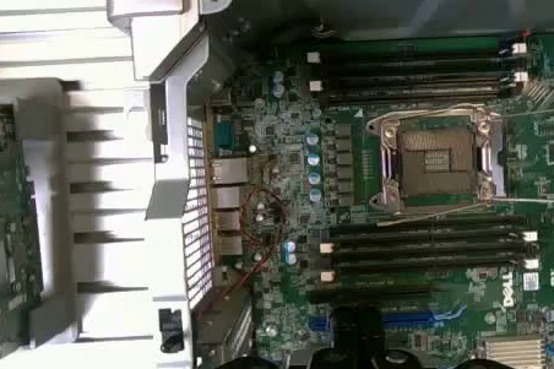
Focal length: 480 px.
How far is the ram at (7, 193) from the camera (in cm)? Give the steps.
Real size ≈ 16.2 cm
Endpoints: (0, 104), (20, 345)
Apparent size = sqrt((20 - 0)^2 + (345 - 104)^2) = 242 px
Depth = focal length * real size / apparent size = 480 * 16.2 / 242 = 32.1 cm
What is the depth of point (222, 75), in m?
0.284
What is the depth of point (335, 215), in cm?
35.9
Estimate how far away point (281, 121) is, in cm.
35.8
